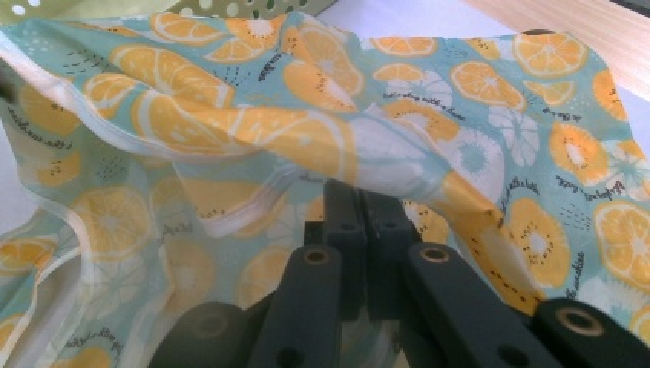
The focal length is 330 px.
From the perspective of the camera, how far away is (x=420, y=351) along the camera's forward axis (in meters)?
0.068

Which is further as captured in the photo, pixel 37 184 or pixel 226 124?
pixel 37 184

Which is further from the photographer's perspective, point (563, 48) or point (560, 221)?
point (563, 48)

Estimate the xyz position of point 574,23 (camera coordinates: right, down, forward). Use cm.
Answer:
(21.5, -13.9, 28.4)

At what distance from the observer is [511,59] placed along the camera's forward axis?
0.247 metres

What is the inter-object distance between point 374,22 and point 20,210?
310mm

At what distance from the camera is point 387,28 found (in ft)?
0.910

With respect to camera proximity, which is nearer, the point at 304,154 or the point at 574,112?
the point at 304,154

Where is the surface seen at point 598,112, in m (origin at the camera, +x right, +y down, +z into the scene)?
(0.184, -0.048, 0.220)

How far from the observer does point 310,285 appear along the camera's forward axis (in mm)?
63

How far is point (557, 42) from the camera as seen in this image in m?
0.249

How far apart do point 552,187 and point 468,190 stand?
13.9 centimetres

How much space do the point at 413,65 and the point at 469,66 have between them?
0.041 m

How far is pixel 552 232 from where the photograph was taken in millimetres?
183

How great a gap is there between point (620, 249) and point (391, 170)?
0.171 metres

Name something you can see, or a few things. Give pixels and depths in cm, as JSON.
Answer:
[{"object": "bag", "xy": [322, 131], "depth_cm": 8.8}]

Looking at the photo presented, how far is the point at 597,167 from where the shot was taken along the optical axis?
20.4 centimetres

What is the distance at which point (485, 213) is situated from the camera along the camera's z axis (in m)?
0.097
